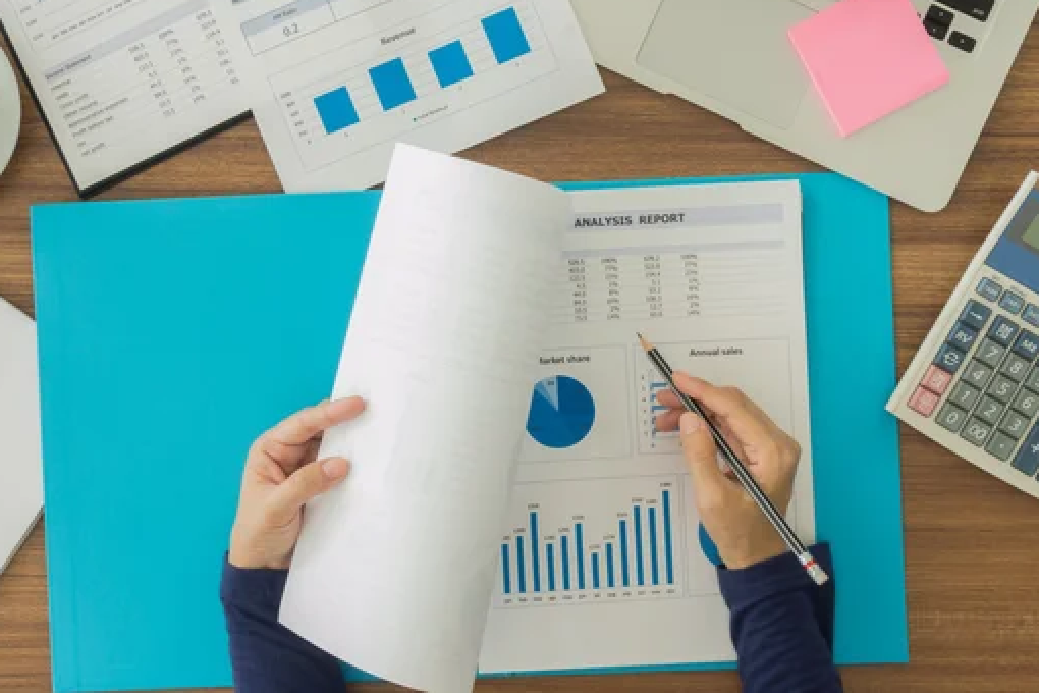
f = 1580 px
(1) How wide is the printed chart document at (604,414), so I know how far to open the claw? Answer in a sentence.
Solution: Side to side, the width of the printed chart document at (604,414) is about 7.1 inches.
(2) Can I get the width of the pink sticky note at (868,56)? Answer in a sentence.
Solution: Side to side, the width of the pink sticky note at (868,56) is about 2.9 inches.
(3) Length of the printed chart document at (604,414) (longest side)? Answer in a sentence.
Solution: The longest side of the printed chart document at (604,414) is approximately 12.4 inches.
